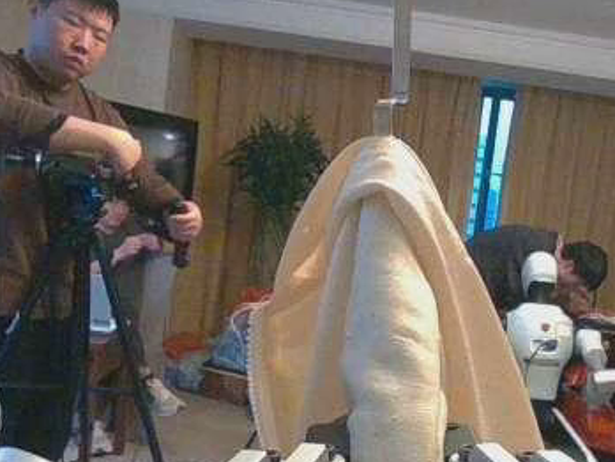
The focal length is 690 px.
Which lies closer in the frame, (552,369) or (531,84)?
(552,369)

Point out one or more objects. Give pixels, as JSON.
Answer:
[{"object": "clothes", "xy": [387, 310]}]

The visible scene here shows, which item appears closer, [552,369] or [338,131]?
[552,369]

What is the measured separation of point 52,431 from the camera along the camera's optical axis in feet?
5.931

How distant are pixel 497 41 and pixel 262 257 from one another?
212.5 cm

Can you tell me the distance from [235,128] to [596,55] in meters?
2.438

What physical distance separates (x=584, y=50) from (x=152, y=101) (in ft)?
9.021

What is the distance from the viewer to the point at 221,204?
4.924 metres

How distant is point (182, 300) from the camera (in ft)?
16.085

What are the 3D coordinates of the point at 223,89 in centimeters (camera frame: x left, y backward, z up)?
(57.1, -490.1, 97.0)

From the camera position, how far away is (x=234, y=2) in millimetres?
4390

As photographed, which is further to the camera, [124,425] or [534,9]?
[534,9]

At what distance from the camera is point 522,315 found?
8.919 ft

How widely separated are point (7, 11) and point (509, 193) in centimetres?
352.3

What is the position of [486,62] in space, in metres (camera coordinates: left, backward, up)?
(-1.153, -4.444, 1.074)

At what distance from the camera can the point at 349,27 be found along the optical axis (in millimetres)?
4396

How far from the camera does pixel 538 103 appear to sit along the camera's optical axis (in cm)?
510.2

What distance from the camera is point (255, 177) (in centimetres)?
466.5
